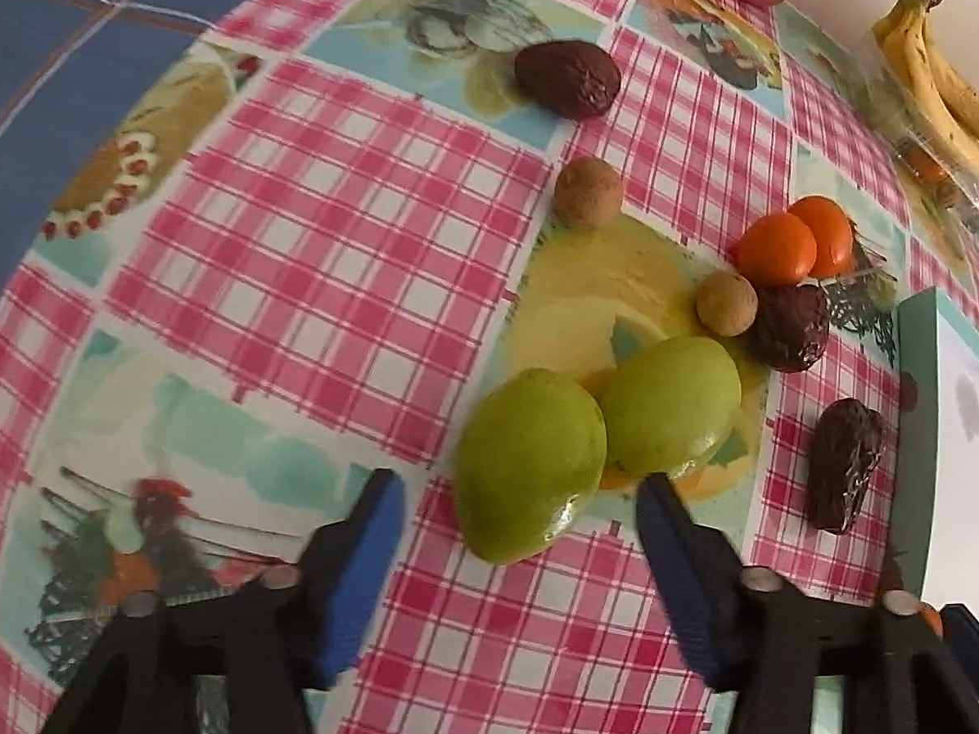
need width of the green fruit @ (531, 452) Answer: roughly 0.036 m
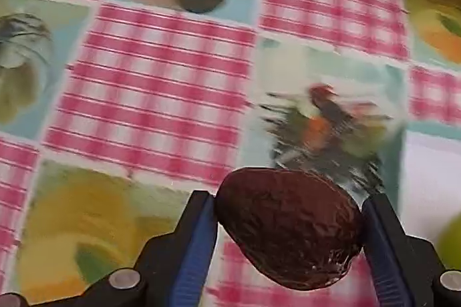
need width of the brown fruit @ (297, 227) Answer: roughly 0.042 m
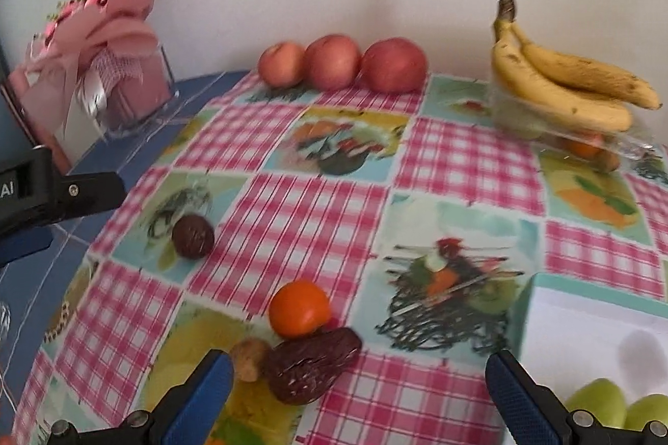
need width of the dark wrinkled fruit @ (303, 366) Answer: roughly 0.029 m
